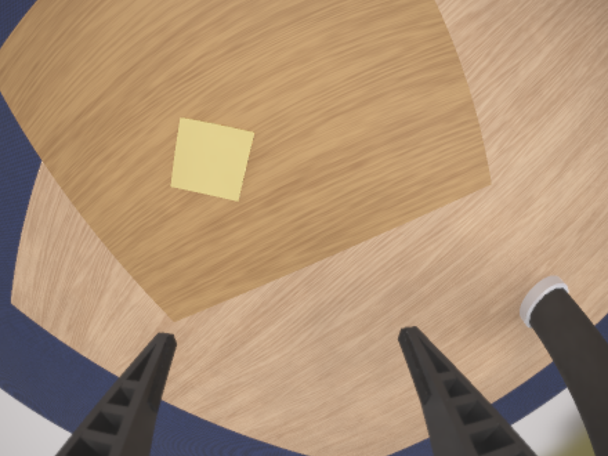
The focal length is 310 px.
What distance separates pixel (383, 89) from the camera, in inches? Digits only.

9.2

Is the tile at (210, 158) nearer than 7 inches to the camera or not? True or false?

False

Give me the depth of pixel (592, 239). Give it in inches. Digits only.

12.7

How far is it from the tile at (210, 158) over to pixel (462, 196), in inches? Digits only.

9.6

